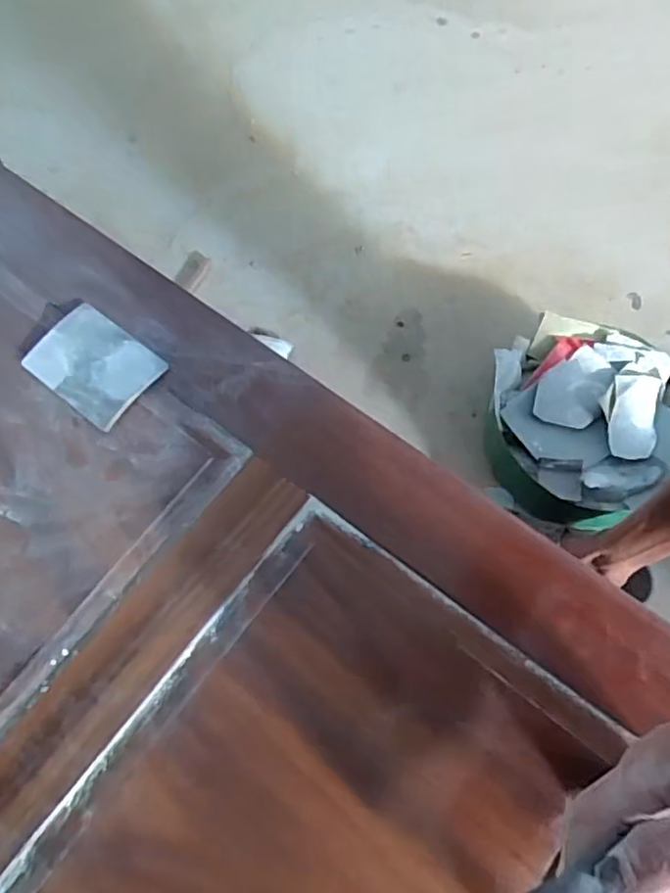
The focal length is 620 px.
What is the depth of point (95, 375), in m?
0.510
